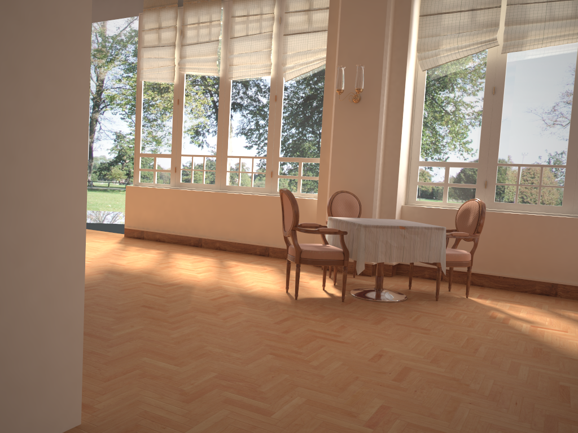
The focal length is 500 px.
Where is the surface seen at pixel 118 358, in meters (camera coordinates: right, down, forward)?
(-0.90, 0.72, 2.64)

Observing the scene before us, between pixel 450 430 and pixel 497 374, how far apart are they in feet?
2.69

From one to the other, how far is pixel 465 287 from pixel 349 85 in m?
2.51

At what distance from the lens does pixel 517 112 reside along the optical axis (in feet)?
17.1

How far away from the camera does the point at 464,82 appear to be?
545 cm

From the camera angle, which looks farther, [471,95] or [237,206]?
[237,206]

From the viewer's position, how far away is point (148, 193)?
753cm

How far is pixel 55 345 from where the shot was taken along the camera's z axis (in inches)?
70.7

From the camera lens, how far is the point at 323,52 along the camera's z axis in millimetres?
6160

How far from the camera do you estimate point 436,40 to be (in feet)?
17.6

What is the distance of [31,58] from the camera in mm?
1625

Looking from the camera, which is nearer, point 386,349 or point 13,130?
point 13,130

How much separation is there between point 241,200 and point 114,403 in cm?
473

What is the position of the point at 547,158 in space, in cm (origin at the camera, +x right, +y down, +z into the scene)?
(263, -65, 510)

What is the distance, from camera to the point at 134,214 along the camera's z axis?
25.2 ft

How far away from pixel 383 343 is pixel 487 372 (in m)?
0.64

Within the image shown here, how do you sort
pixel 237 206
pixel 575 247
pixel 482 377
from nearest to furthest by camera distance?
pixel 482 377
pixel 575 247
pixel 237 206

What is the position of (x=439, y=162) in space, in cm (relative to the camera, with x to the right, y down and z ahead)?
(169, -68, 560)

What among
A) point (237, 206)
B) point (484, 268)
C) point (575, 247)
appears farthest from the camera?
point (237, 206)

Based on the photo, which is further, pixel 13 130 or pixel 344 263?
pixel 344 263

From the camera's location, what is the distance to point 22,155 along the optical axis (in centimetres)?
163

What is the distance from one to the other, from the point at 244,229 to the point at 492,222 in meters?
3.11

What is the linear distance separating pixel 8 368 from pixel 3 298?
0.78ft
